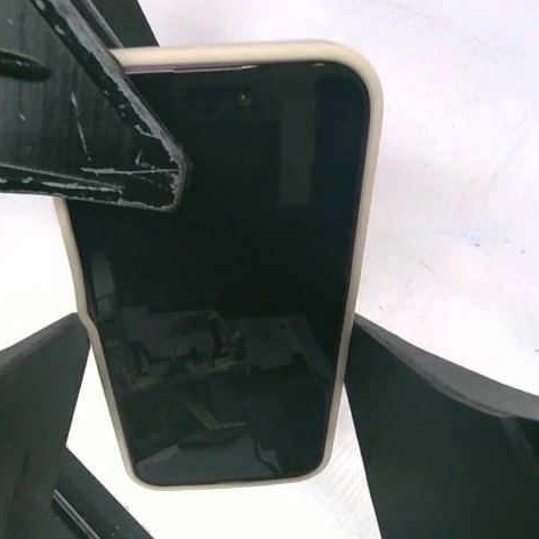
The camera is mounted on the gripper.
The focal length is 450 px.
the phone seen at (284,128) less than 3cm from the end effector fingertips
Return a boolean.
false
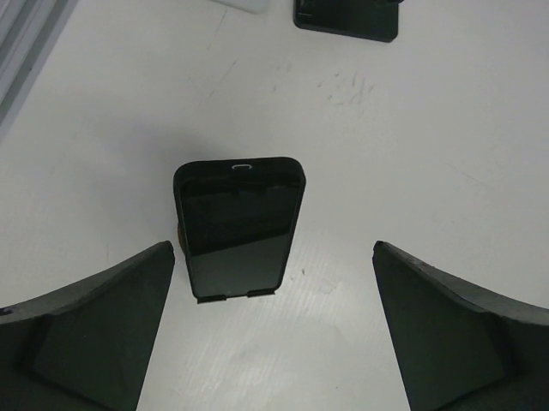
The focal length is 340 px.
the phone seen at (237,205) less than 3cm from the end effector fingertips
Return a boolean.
false
